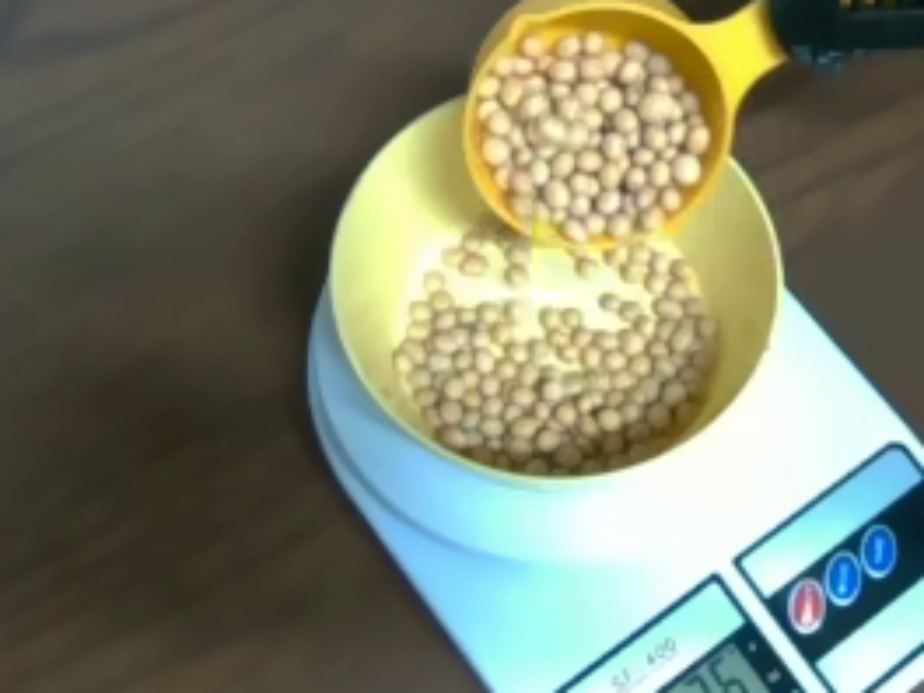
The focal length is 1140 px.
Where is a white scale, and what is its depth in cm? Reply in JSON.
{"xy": [701, 614], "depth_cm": 33.6}
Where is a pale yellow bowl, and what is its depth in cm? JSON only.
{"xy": [414, 204], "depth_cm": 32.5}
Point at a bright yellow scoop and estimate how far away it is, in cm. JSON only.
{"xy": [722, 54], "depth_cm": 26.9}
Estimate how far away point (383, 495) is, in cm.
33.1
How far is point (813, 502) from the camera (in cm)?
35.0
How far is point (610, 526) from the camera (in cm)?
32.0
